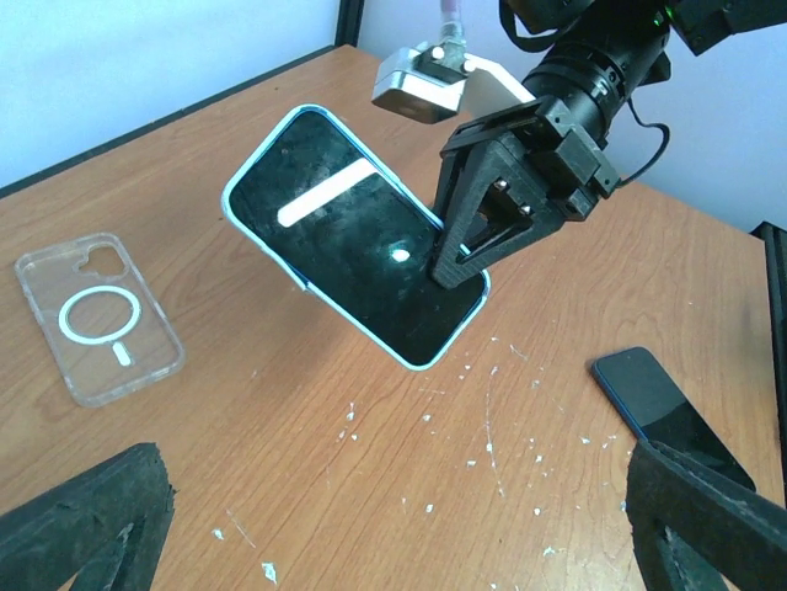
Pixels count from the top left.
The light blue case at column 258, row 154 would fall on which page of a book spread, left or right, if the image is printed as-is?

left

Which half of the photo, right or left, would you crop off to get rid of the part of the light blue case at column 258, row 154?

left

